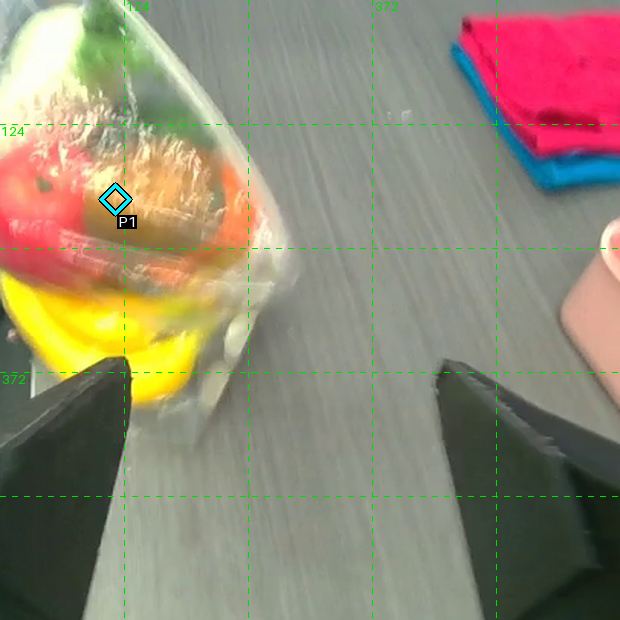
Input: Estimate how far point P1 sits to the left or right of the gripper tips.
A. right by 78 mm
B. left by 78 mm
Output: B
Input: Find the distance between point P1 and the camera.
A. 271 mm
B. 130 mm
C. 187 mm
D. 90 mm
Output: A
